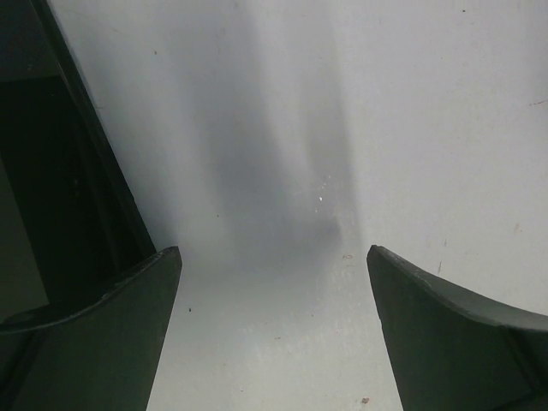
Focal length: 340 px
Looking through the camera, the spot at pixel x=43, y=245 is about 13.6 cm away.
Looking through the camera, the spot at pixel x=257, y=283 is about 16.4 cm away.
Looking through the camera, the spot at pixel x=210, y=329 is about 16.2 cm away.
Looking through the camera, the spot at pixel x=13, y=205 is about 13.1 cm away.
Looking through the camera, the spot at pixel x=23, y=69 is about 12.5 cm away.
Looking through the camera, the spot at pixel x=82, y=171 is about 13.7 cm away.
